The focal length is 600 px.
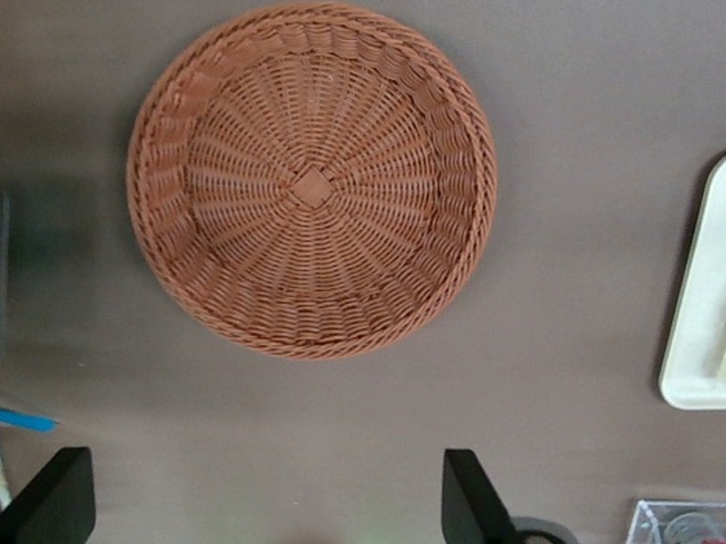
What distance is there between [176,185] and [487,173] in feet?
0.846

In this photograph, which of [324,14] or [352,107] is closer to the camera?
[324,14]

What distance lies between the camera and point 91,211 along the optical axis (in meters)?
0.528

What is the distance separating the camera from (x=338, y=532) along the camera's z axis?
0.694 metres

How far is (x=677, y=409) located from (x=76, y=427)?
2.081 feet

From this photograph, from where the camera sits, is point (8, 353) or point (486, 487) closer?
point (486, 487)

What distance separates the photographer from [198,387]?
0.607 m

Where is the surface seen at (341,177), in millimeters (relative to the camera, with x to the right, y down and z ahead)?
(-19, -81, 514)

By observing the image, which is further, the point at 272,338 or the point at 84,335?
the point at 84,335

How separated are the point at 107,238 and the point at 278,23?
256mm

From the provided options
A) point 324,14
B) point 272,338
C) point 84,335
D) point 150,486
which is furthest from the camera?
point 150,486

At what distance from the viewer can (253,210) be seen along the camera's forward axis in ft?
1.714

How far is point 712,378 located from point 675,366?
0.045 metres

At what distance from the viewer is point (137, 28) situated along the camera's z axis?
0.470 metres

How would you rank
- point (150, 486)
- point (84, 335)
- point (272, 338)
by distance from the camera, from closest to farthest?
point (272, 338)
point (84, 335)
point (150, 486)

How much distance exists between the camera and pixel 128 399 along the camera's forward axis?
60.9 centimetres

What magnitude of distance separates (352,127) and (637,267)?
0.301 metres

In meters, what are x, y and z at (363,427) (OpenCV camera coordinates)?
(-0.001, 0.165, 0.637)

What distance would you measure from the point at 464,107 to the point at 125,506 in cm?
56.5

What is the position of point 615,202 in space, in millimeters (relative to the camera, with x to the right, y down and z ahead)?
(225, -62, 552)

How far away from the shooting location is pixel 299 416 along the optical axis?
62.8 centimetres

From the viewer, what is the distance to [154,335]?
0.581 m

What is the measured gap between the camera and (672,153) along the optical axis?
1.760 ft
